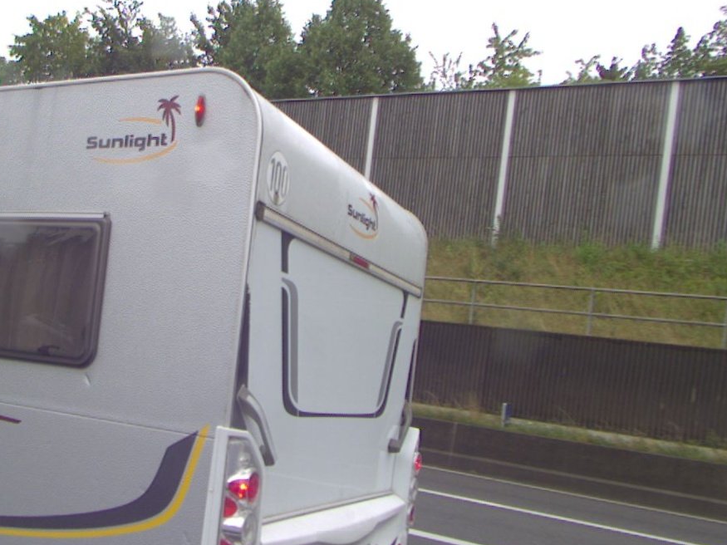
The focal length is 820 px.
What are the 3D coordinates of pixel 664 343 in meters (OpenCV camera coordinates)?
(5.81, 1.41, 17.67)

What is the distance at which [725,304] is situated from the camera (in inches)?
770

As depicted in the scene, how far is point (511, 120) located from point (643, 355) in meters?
15.7

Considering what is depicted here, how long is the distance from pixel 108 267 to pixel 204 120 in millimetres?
651

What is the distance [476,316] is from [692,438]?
15.7 meters

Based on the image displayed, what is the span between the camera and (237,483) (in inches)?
107

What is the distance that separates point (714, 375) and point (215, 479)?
15846 mm

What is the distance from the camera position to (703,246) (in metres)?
22.6

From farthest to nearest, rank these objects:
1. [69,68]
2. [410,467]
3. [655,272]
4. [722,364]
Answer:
[655,272] > [722,364] > [69,68] > [410,467]

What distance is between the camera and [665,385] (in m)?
17.2

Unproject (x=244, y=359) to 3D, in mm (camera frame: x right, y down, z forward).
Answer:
(-424, 294, 2891)

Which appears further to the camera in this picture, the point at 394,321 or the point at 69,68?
the point at 69,68

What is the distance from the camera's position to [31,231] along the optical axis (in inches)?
125

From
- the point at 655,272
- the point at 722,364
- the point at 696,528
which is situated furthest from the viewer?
the point at 655,272

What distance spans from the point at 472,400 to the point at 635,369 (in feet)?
51.6

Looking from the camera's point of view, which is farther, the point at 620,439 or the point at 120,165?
the point at 620,439

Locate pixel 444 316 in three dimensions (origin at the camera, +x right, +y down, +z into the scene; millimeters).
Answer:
(238, 135, 2603)

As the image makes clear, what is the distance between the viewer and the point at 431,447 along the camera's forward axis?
99.9 inches

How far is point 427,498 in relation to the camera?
8.18ft

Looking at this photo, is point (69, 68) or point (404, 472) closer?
point (404, 472)

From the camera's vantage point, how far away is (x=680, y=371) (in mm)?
17128

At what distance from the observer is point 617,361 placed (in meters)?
17.5

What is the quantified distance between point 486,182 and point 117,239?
1.37 m
